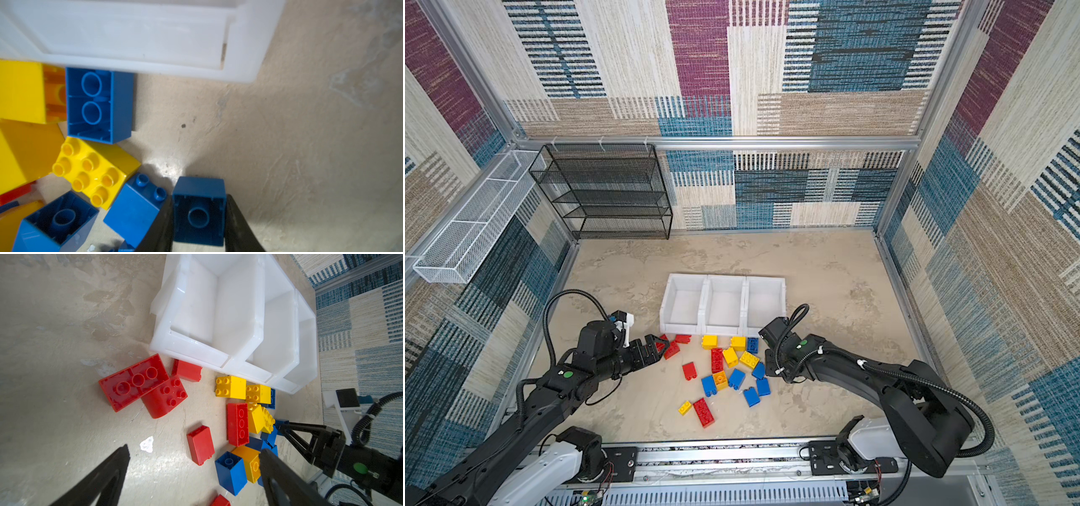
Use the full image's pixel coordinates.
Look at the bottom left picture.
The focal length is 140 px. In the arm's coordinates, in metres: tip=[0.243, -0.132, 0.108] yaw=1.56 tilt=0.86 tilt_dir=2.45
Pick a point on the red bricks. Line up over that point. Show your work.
Red bricks: at (133, 382)
Where the gripper would land: (150, 432)
Gap right in the picture ~ -0.029 m
Gap up in the picture ~ 0.052 m
Picture right, in the arm's axes = (cos(yaw), sin(yaw)) = (cos(1.56), sin(1.56)) = (0.011, 1.000)
Picture up, in the arm's axes = (-sin(yaw), cos(yaw)) = (-1.000, 0.011)
Move = gap right * picture right + gap up * picture up = -0.029 * (0.011, 1.000) + 0.052 * (-1.000, 0.011) = (-0.052, -0.028) m
Goal = tip + move = (0.243, -0.132) + (-0.052, -0.028) = (0.191, -0.160) m
Length of the move = sqrt((-0.052)**2 + (-0.028)**2) = 0.059 m
Lined up already (within 0.02 m)? 0.059 >= 0.02, so no
